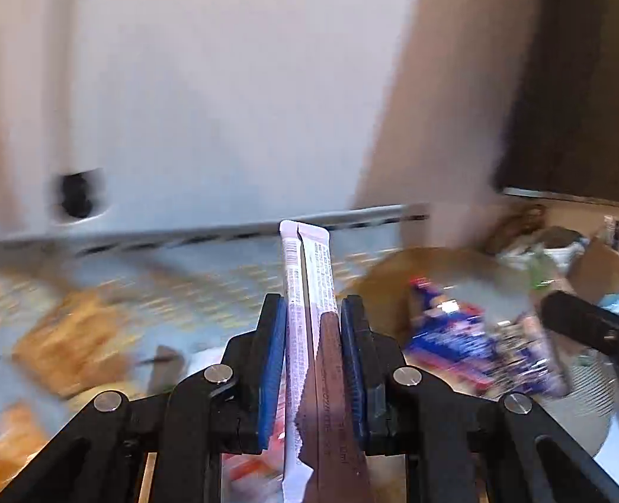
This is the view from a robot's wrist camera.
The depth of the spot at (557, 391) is 0.261 m.
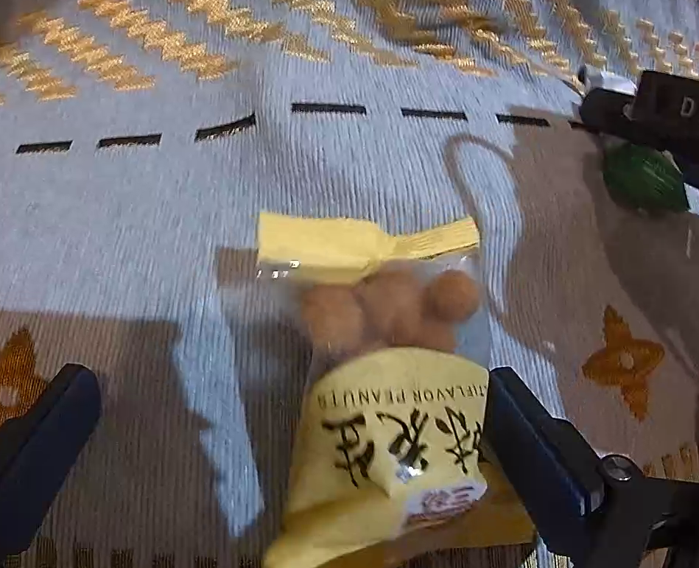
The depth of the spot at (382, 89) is 0.159 m.
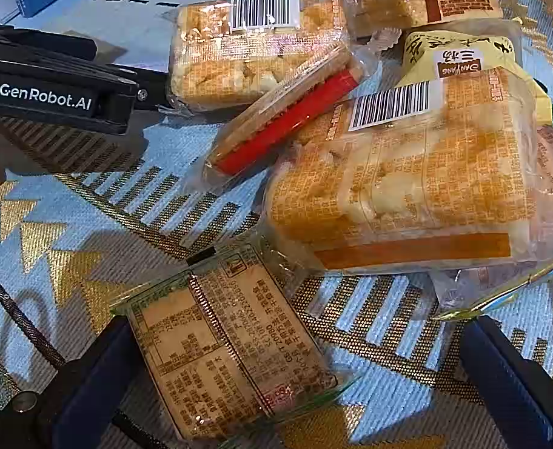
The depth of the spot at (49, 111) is 0.109 m.
